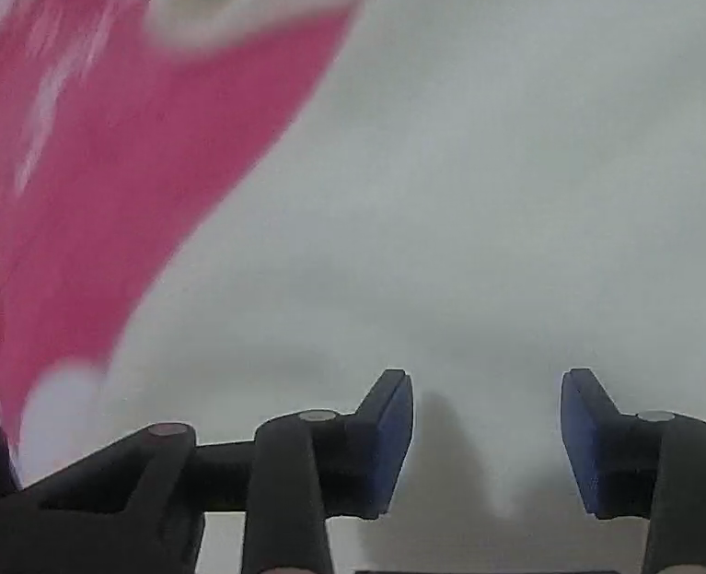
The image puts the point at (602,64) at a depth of 18 centimeters.
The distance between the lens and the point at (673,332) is 15 centimeters.
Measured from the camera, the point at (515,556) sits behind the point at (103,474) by 8 centimeters.
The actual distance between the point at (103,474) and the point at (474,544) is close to 11 centimeters.
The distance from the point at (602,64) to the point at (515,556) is 14 centimeters.
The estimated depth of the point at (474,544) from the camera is 16 centimeters.
